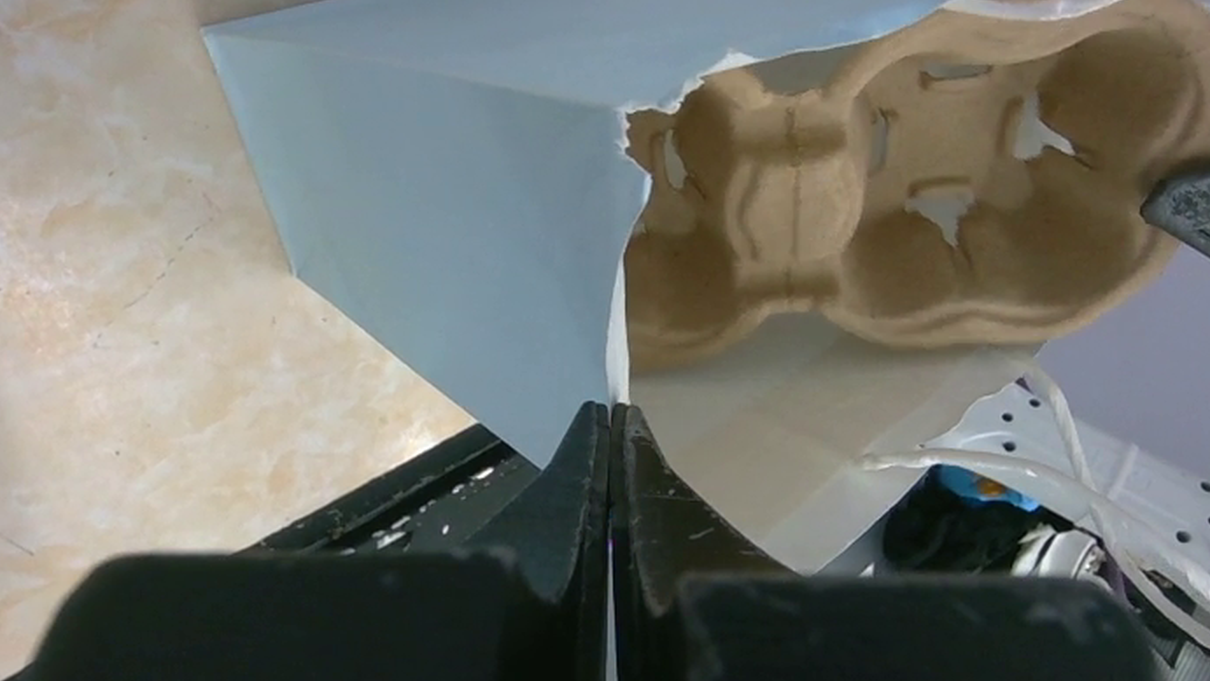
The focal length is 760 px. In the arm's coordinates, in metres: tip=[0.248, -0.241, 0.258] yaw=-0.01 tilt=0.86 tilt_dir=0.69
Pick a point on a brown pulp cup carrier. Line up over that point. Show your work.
Brown pulp cup carrier: at (907, 191)
Going straight down, the gripper lands at: (537, 380)
Gap right in the picture ≈ 0.141 m
Gap up in the picture ≈ 0.025 m
Picture right, in the arm's axes = (cos(yaw), sin(yaw)) = (cos(-0.01), sin(-0.01)) = (1.000, -0.010)
Picture up, in the arm's axes = (-sin(yaw), cos(yaw)) = (0.010, 1.000)
Move = gap right * picture right + gap up * picture up = 0.141 * (1.000, -0.010) + 0.025 * (0.010, 1.000) = (0.141, 0.024) m
Target = tip + move = (0.248, -0.241) + (0.141, 0.024) = (0.389, -0.217) m
Length of the move = sqrt(0.141^2 + 0.024^2) = 0.143 m
Lined up to begin with (within 0.02 m)? 0.143 >= 0.02, so no
